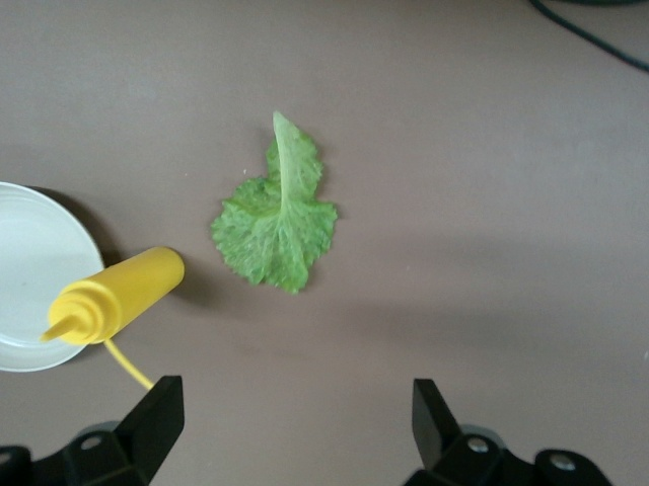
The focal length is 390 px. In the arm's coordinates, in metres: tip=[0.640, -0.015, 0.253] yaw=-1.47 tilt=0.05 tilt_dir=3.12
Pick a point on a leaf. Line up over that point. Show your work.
Leaf: at (274, 228)
Spot straight below the gripper: (315, 261)
Error right in the image ≈ -0.039 m
Error up in the image ≈ 0.037 m
Image right, in the arm's axes = (cos(yaw), sin(yaw)) = (cos(-1.47), sin(-1.47)) = (0.101, -0.995)
Image up, in the arm's axes = (-sin(yaw), cos(yaw)) = (0.995, 0.101)
Move = error right * image right + error up * image up = -0.039 * (0.101, -0.995) + 0.037 * (0.995, 0.101) = (0.033, 0.043) m
Target = tip + move = (0.640, -0.015) + (0.033, 0.043) = (0.673, 0.028) m
Distance to move = sqrt(0.033^2 + 0.043^2) = 0.054 m
Lined up to begin with (within 0.02 m)? 0.054 >= 0.02, so no
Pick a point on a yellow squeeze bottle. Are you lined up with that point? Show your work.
Yellow squeeze bottle: at (99, 304)
Spot straight below the gripper: (315, 261)
Error right in the image ≈ -0.144 m
Error up in the image ≈ 0.003 m
Image right, in the arm's axes = (cos(yaw), sin(yaw)) = (cos(-1.47), sin(-1.47)) = (0.101, -0.995)
Image up, in the arm's axes = (-sin(yaw), cos(yaw)) = (0.995, 0.101)
Move = error right * image right + error up * image up = -0.144 * (0.101, -0.995) + 0.003 * (0.995, 0.101) = (-0.012, 0.144) m
Target = tip + move = (0.640, -0.015) + (-0.012, 0.144) = (0.628, 0.129) m
Distance to move = sqrt((-0.012)^2 + 0.144^2) = 0.144 m
Lined up (within 0.02 m)? 0.144 >= 0.02, so no
